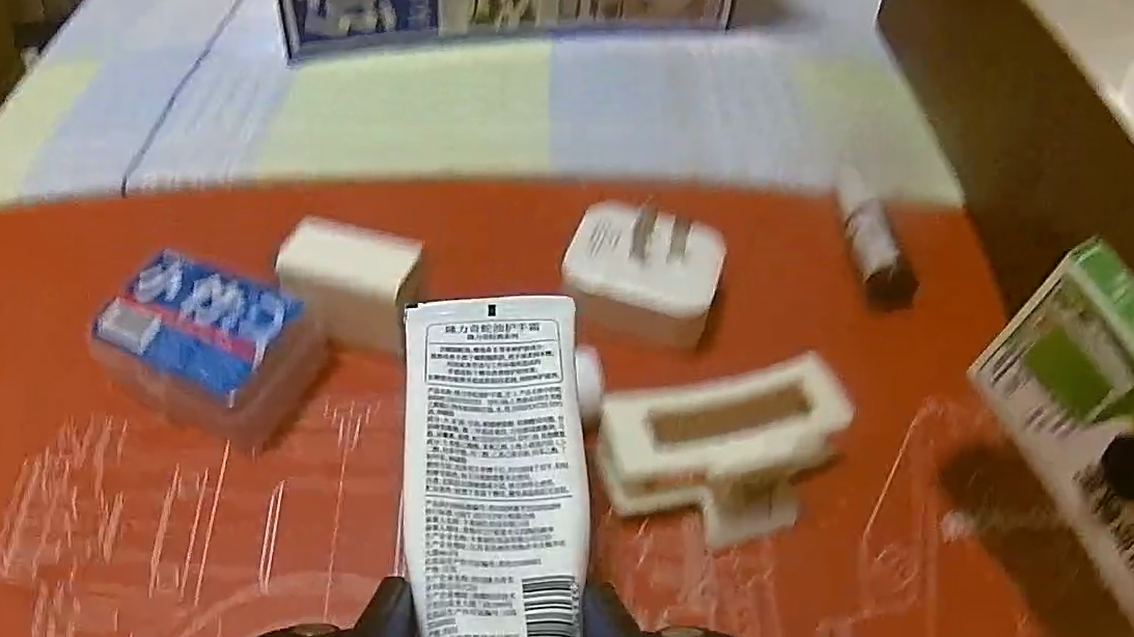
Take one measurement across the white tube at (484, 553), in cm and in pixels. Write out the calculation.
True span ≈ 3.7 cm
Edge pixels: (406, 556), (586, 551)
Apparent span = √((586 - 406)² + (556 - 551)²) = 180 px
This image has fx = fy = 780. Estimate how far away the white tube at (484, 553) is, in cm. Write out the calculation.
Distance from the camera = focal length × true span / apparent span = 780 × 3.7 / 180 = 16.0 cm
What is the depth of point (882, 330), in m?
0.304
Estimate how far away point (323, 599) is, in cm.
23.8
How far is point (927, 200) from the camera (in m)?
0.355
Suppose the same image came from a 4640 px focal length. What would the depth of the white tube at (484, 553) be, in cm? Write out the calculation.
Distance from the camera = focal length × true span / apparent span = 4640 × 3.7 / 180 = 95.4 cm
